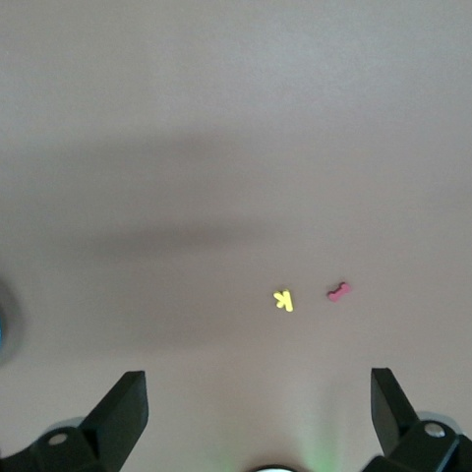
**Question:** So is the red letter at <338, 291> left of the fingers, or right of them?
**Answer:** right

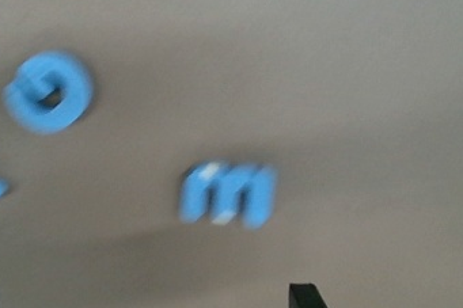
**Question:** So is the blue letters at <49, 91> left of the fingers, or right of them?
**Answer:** left

